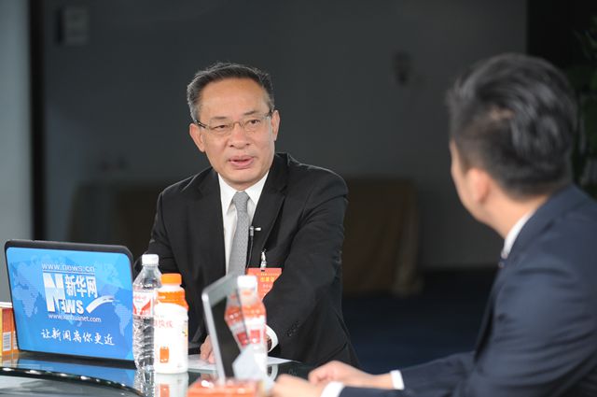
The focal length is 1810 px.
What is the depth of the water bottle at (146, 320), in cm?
359.0
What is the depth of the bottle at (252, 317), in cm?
328.0
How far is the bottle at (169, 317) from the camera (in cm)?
355.0
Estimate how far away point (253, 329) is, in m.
3.25
